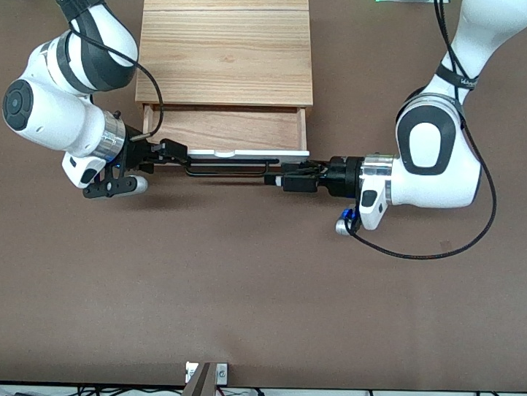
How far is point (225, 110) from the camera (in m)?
1.012
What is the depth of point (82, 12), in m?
0.646
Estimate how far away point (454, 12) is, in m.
1.240
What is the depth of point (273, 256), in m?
1.043
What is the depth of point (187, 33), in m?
0.975
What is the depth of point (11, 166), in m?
1.113
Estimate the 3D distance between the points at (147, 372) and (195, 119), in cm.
52.7
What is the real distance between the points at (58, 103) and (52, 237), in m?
0.482
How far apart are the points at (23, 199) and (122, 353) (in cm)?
40.5
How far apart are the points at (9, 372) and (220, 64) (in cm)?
75.4
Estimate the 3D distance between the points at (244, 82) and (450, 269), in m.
0.605
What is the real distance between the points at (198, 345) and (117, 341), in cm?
16.7
